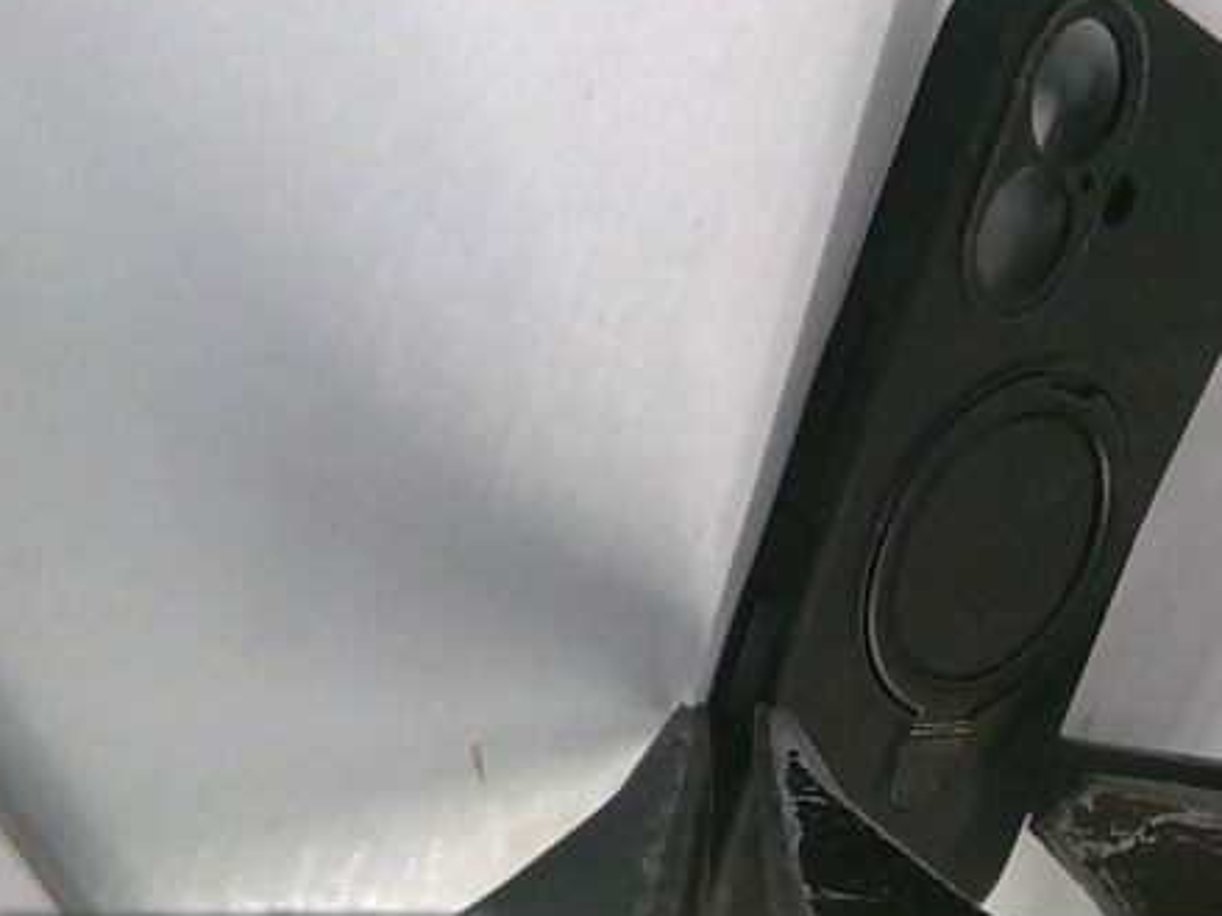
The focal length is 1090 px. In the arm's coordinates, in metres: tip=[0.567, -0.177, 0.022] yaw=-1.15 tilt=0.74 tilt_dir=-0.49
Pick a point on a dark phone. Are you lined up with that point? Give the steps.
Dark phone: at (1095, 174)
Where the gripper would land if lowered vertically: (718, 718)
Gap right in the picture ≈ 0.053 m
Gap up in the picture ≈ 0.069 m
Picture right, in the arm's axes = (cos(yaw), sin(yaw)) = (cos(-1.15), sin(-1.15)) = (0.408, -0.913)
Picture up, in the arm's axes = (-sin(yaw), cos(yaw)) = (0.913, 0.408)
Move = gap right × picture right + gap up × picture up = 0.053 × (0.408, -0.913) + 0.069 × (0.913, 0.408) = (0.085, -0.020) m
New position = tip + move = (0.567, -0.177) + (0.085, -0.020) = (0.652, -0.197) m
Length of the move = √(0.085² + (-0.020)²) = 0.087 m
Lined up (within 0.02 m)? 0.087 ≥ 0.02, so no
